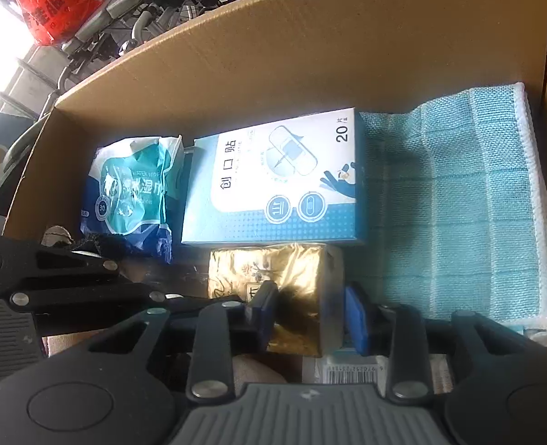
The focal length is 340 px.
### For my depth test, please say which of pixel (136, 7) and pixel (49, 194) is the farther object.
pixel (136, 7)

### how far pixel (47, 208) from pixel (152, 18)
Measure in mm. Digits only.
530

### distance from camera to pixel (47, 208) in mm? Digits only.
248

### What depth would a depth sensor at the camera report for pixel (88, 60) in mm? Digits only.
913

